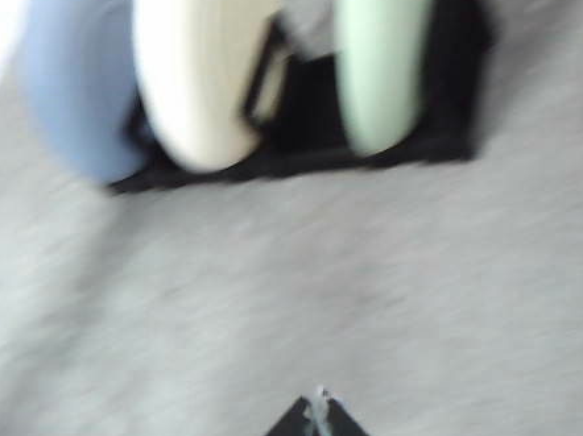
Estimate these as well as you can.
(1) Give the up/down error between the gripper's forward axis and the plate @ 77,53, measured in the wrist camera view. Give it in metres. Round it.
Solution: up: 0.08 metres
(2) how far sideways is the plate @ 77,53 from the tool tip
Give it in metres. Round it.
Solution: left: 0.19 metres
(3) If the hand keeps moving straight where it points, how far until the fingertips are level with the plate @ 77,53? Give it in metres. Round it.
Solution: approximately 0.38 metres
